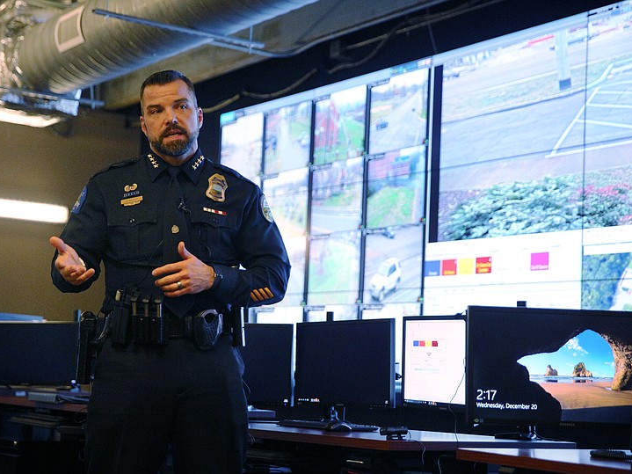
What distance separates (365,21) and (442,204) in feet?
3.88

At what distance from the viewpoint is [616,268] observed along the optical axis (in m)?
4.18

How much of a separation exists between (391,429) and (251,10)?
7.05 ft

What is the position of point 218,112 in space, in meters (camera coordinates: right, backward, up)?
(-0.70, -6.76, 0.90)

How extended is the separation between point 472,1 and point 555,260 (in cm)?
150

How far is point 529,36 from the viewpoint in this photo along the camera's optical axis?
4695 mm

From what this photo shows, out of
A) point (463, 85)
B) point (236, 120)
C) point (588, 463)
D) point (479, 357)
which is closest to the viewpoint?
point (588, 463)

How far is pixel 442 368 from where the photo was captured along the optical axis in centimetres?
373

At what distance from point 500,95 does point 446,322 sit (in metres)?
1.57

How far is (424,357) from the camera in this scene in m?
3.81

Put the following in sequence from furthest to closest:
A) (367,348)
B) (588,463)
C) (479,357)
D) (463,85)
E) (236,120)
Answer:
(236,120) > (463,85) > (367,348) > (479,357) > (588,463)

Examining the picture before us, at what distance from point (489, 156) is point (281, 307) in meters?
1.89

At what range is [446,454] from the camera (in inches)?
126

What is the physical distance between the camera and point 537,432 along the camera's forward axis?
156 inches

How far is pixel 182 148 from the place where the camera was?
2.39 meters

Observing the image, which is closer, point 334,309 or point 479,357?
point 479,357

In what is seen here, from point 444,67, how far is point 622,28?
1.10 meters

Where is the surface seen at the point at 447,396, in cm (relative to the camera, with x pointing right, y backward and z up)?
(52, -367, -62)

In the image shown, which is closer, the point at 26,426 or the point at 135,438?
the point at 135,438

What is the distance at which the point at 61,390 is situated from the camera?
5.82m

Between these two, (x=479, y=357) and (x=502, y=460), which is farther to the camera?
(x=479, y=357)

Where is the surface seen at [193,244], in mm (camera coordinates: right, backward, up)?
(-308, -2365, -18)

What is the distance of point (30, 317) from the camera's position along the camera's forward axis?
641cm
